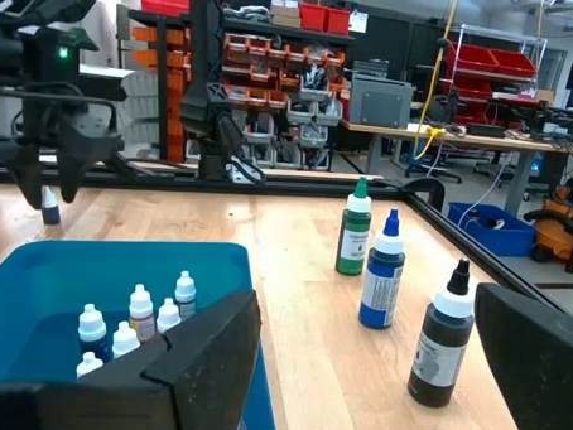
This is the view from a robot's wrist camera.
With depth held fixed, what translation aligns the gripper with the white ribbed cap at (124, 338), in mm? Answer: Needs 154mm to the left and 115mm down to point at the white ribbed cap at (124, 338).
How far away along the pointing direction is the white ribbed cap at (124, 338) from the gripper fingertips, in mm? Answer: 142mm from the fingertips.
